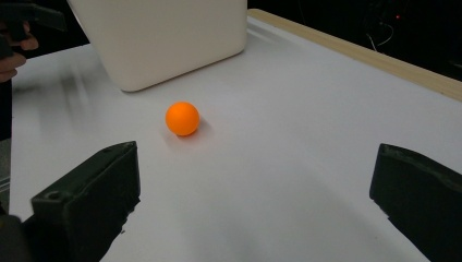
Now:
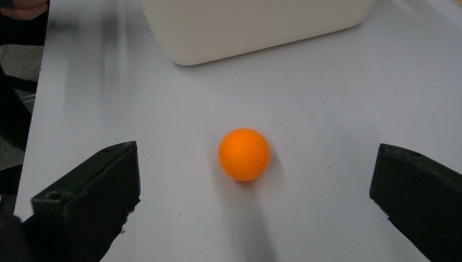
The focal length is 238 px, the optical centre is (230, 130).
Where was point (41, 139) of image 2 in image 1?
[25, 156]
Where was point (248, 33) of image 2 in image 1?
[172, 61]
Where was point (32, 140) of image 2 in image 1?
[16, 159]
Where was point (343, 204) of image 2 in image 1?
[250, 133]
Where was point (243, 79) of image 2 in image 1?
[176, 90]
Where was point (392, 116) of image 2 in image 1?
[270, 88]
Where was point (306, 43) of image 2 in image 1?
[213, 65]
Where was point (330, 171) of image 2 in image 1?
[240, 121]
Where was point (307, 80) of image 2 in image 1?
[217, 82]
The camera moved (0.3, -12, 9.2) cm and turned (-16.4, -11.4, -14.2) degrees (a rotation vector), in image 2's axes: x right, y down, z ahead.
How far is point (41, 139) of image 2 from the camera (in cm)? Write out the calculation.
In image 1: (25, 156)
Lens distortion: small
Without the rotation = (25, 156) rotated by (16.4, 11.4, 14.2) degrees = (98, 48)
Shift in y = 48 - 139 = -91 px
Pixels from centre = 48 - 130 = -82 px
Depth = (focal length × move down - pixels from centre × move ahead) / shift = (238 × (-12) - (-82) × 9.2) / (-91) = (-2856 - (-754.4)) / (-91) = -2101.6 / (-91) = 23.1 cm
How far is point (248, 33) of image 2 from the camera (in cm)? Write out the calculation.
In image 1: (172, 61)
Lens distortion: small
Without the rotation = (172, 61) rotated by (16.4, 11.4, 14.2) degrees = (245, -27)
Shift in y = -27 - 33 = -60 px
Pixels from centre = -27 - 130 = -157 px
Depth = (focal length × move down - pixels from centre × move ahead) / shift = (238 × (-12) - (-157) × 9.2) / (-60) = (-2856 - (-1444.4)) / (-60) = -1411.6 / (-60) = 23.5 cm
